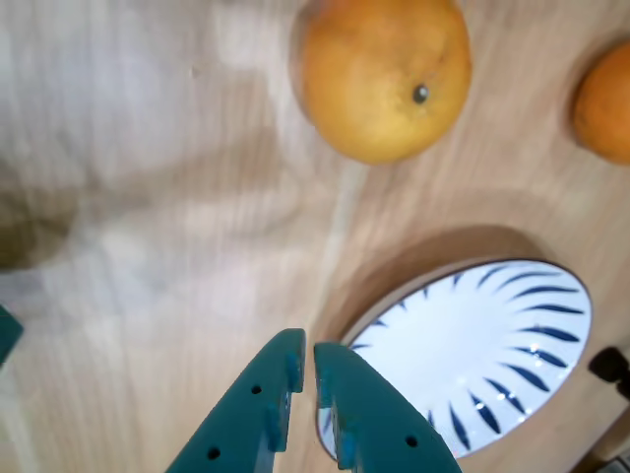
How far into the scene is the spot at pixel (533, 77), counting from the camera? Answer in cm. 18.1 cm
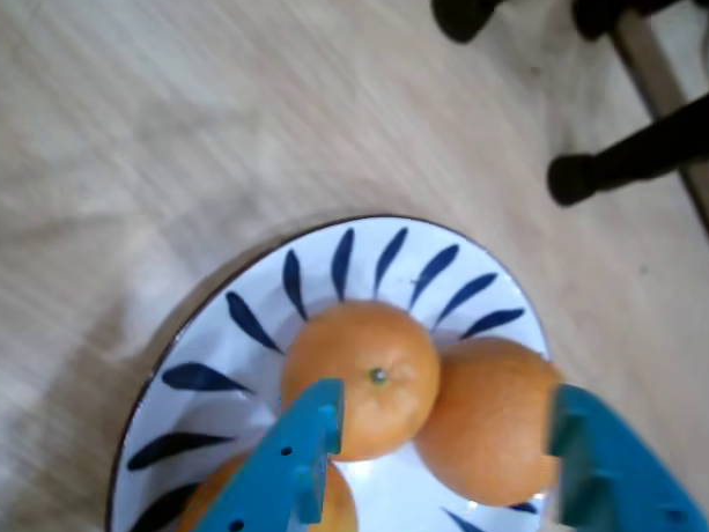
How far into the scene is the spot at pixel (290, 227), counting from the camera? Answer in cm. 17.9 cm
